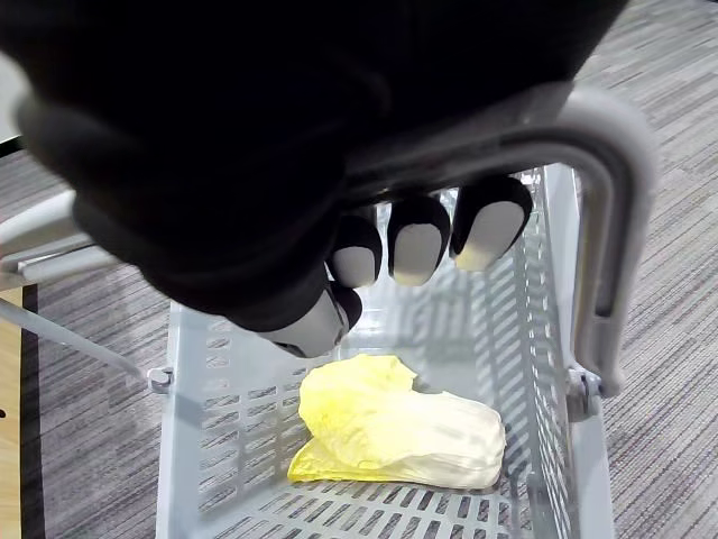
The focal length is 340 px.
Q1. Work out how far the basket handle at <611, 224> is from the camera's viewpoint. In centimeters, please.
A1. about 6.7 cm

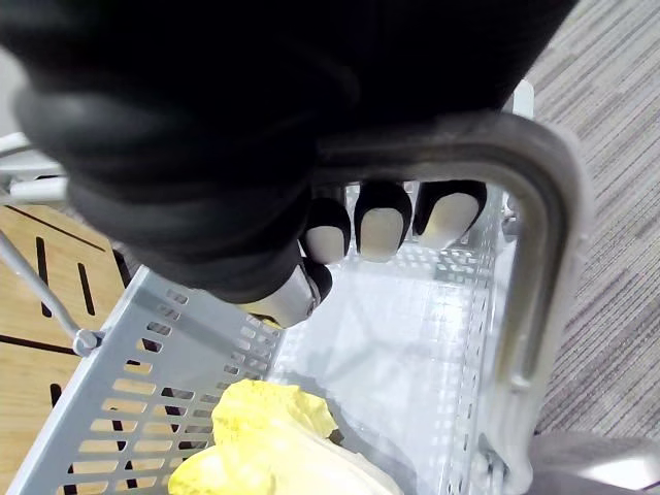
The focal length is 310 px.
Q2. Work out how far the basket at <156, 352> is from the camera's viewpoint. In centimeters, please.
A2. about 24.9 cm

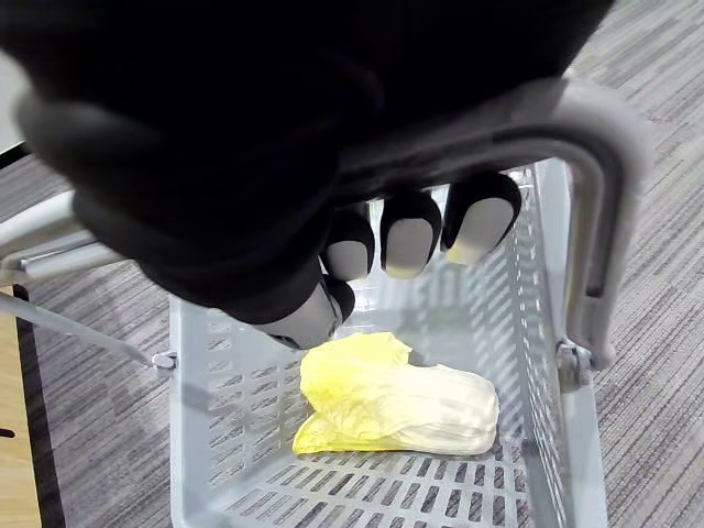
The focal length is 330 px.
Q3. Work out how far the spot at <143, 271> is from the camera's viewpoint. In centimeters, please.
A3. about 6.5 cm

